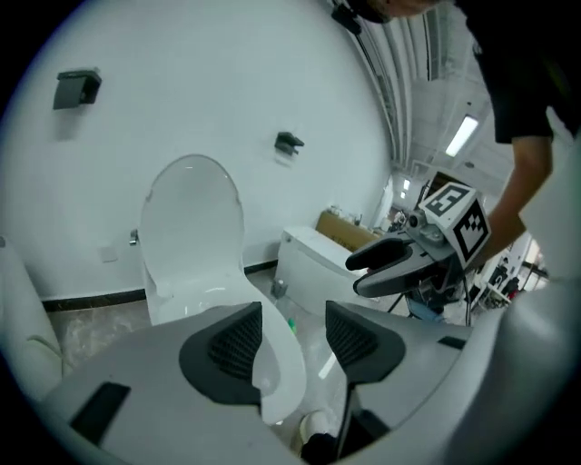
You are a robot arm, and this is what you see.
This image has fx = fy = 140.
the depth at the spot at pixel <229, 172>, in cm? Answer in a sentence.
The spot at pixel <229, 172> sits 68 centimetres from the camera.

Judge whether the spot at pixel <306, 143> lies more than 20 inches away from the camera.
yes

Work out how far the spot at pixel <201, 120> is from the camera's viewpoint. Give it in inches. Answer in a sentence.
The spot at pixel <201, 120> lies at roughly 18 inches from the camera.

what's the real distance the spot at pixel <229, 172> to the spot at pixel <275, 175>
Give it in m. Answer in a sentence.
The vector from the spot at pixel <229, 172> to the spot at pixel <275, 175> has a length of 0.33 metres.

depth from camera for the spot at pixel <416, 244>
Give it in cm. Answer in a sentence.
In camera coordinates, the spot at pixel <416, 244> has a depth of 15 centimetres.

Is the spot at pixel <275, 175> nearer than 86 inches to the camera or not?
yes

